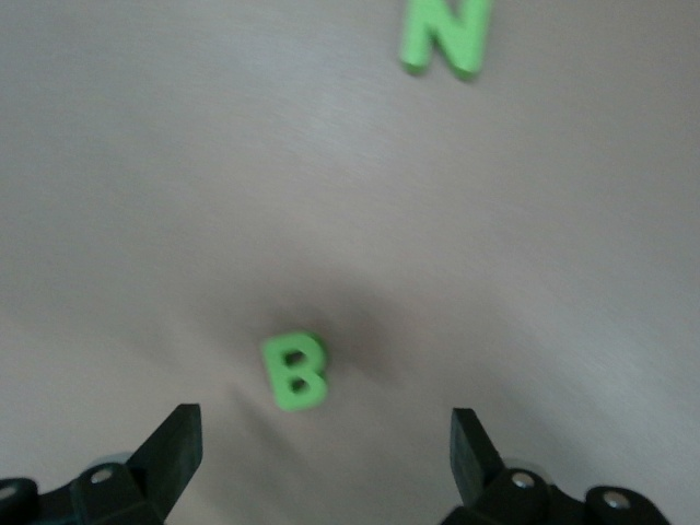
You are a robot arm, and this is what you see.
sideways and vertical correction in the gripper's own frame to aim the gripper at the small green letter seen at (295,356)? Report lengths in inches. Aligning the claw with the small green letter seen at (295,356) in the end effector's frame takes 0.6 in to the left and 0.9 in up.
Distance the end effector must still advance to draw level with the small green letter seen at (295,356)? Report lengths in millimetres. Projected onto the approach axis, the distance from the fingertips to the small green letter seen at (295,356) comes to 23 mm.
